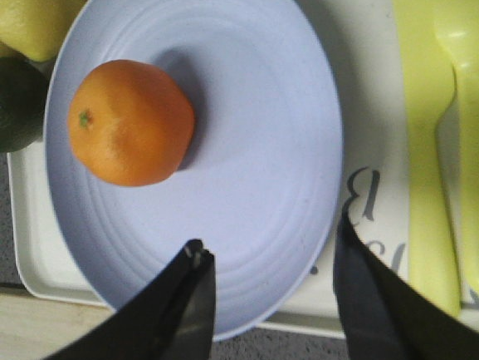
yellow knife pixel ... (x=423, y=131)
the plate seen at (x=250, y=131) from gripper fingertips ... 133 millimetres
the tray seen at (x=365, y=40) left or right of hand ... Right
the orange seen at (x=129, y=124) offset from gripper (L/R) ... Left by 71 millimetres
